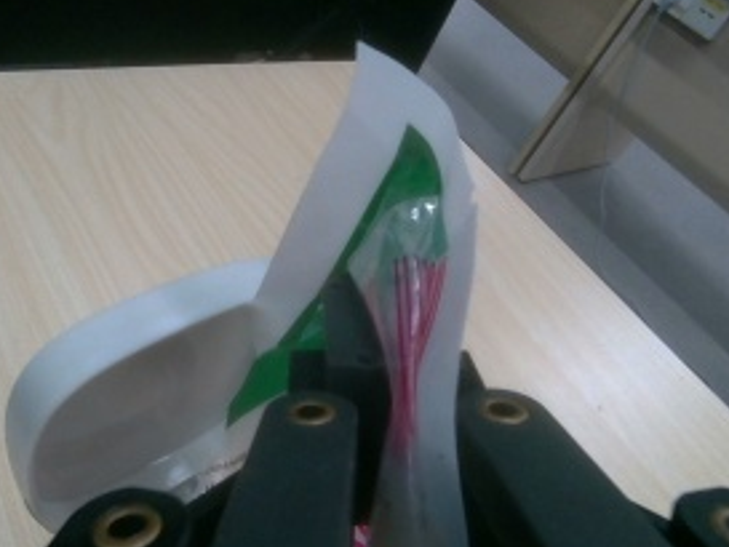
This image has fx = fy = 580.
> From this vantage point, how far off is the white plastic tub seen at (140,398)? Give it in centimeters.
Around 12.0 cm.
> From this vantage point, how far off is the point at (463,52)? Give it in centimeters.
Around 223.8 cm.
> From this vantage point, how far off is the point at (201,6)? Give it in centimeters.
Around 86.1 cm.
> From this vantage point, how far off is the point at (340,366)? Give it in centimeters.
Around 7.9 cm.
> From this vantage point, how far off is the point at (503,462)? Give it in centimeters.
Around 6.3 cm.
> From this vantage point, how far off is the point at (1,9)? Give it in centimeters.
Around 67.5 cm.
